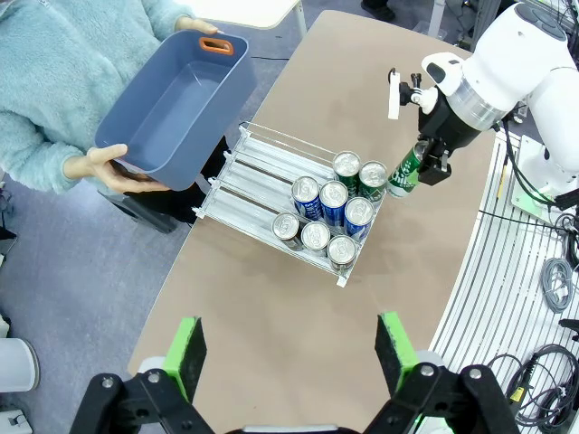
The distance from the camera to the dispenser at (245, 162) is 77.0cm.
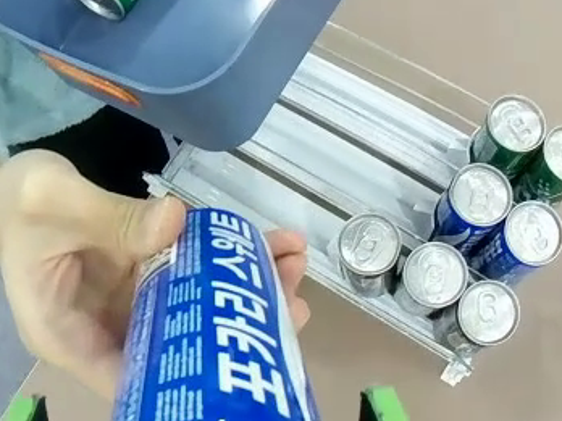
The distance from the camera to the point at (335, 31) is 66.2cm.
